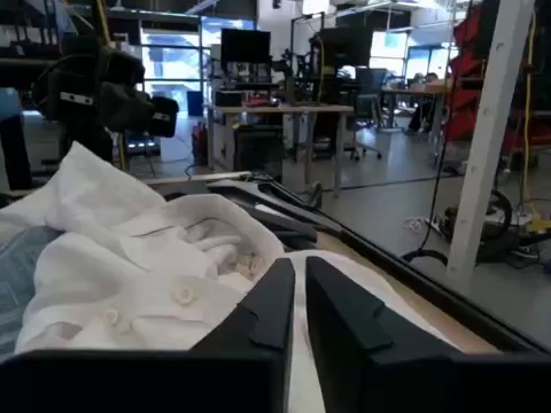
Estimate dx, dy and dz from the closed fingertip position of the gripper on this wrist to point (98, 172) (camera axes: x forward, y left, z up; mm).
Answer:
(295, 203, 57)

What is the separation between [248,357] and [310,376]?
25.6 cm

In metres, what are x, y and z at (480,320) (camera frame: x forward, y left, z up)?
(0.389, -0.210, -0.117)

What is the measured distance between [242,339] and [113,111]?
51.9cm

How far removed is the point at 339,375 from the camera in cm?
7.2

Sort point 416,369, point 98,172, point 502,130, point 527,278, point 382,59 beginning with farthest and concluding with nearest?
point 382,59
point 527,278
point 502,130
point 98,172
point 416,369

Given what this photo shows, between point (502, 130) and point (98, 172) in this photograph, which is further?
point (502, 130)

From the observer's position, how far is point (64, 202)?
1.203ft

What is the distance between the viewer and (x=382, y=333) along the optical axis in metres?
0.063

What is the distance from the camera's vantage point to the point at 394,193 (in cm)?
344.0

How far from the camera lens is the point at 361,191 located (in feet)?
11.336

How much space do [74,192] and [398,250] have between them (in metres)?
2.223

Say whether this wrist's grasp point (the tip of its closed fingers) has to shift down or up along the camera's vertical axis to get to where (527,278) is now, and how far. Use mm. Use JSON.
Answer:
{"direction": "down", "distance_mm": 394}

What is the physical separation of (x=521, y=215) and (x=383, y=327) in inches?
114.79

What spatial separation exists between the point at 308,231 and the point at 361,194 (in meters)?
2.935

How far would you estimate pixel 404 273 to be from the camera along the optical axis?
0.475 meters

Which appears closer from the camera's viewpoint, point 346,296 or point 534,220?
point 346,296

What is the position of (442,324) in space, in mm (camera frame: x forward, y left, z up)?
(394, -174, -123)

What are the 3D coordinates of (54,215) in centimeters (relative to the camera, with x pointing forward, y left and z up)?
(36.5, 22.4, -0.9)

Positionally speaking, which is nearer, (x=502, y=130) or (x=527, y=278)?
(x=502, y=130)

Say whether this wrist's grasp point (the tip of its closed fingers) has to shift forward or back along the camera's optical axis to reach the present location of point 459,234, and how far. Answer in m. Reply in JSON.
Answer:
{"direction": "forward", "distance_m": 0.463}

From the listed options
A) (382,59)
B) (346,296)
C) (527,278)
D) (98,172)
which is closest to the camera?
(346,296)

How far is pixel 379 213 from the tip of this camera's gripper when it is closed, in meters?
2.952

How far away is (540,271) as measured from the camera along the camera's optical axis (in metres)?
2.270

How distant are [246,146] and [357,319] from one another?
3.638 metres

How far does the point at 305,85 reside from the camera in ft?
12.140

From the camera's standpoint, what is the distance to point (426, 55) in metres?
5.188
